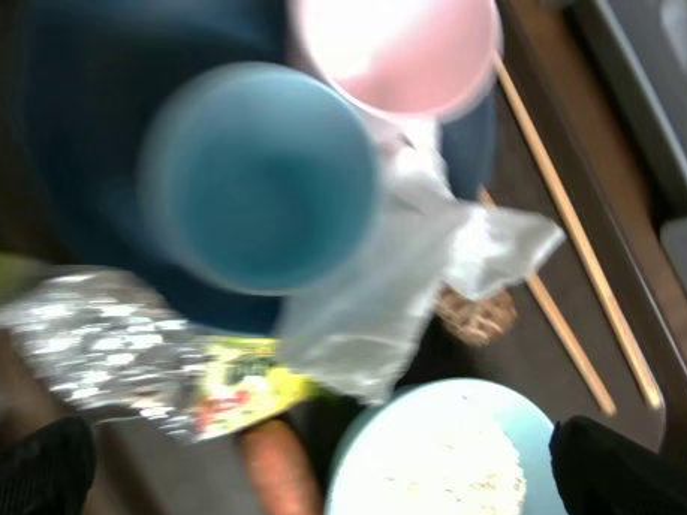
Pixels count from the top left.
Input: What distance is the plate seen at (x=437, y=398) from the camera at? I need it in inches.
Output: 9.1 in.
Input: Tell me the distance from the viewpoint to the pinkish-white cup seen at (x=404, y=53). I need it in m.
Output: 0.189 m.
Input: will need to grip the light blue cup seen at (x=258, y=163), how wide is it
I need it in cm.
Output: 7.5 cm.
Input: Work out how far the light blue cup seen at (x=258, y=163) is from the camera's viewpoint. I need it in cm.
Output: 17.1 cm.
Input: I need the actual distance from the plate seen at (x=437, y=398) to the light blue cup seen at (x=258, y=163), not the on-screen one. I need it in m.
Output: 0.139 m.
